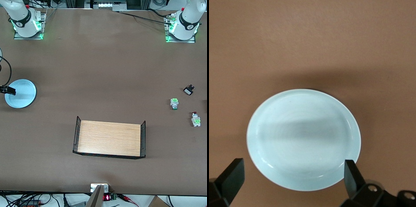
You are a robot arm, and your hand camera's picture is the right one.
<question>Find the true width of the pale blue plate near <304, 138>.</question>
<answer>Approximately 19.1 cm.</answer>
